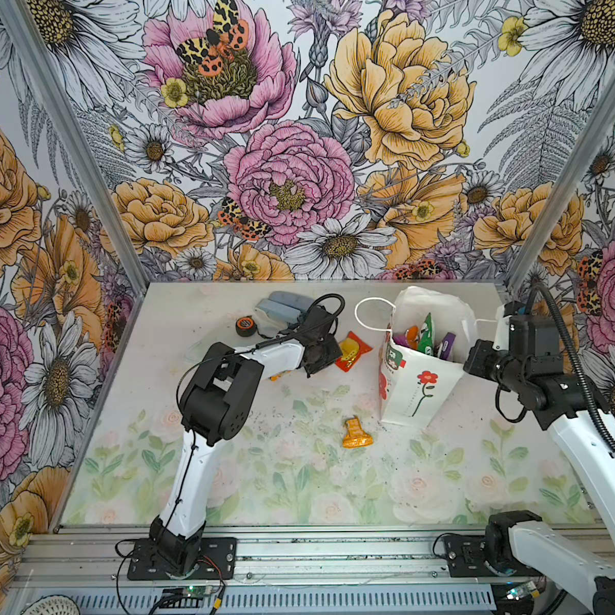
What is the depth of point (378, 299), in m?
0.807
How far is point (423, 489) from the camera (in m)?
0.845
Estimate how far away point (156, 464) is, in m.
0.866
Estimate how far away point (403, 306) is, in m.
0.905
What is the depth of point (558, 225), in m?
1.057
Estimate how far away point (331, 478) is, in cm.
85.6
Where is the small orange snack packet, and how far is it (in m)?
(354, 436), 0.900 m
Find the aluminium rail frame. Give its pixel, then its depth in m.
(400, 558), 0.773 m
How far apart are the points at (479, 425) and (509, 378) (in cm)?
37.3
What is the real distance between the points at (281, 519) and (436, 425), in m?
0.415
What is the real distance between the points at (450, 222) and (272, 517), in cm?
88.9
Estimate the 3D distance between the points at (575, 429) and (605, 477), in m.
0.058
